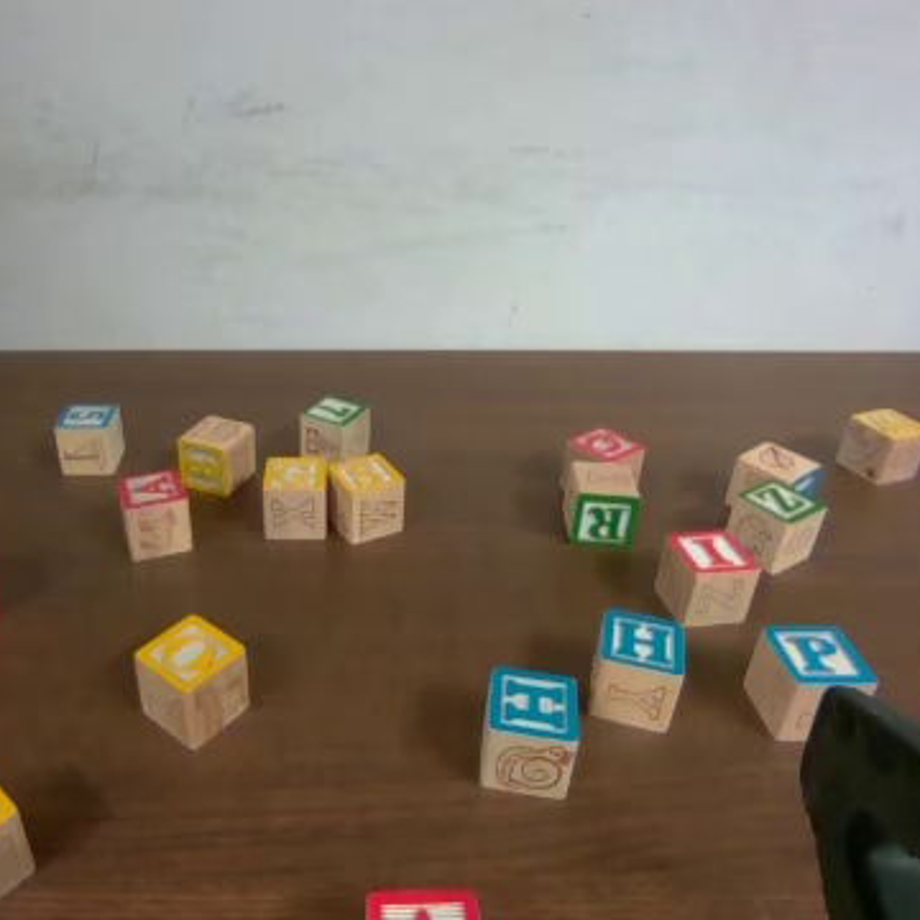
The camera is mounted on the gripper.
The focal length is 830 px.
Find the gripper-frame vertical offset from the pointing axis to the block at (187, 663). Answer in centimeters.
down 12.6cm
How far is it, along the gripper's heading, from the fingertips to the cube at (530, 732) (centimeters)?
13.6cm
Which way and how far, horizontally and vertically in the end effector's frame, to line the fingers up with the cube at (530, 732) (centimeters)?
right 6.1cm, down 12.9cm
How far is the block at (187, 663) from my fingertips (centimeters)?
21.6cm
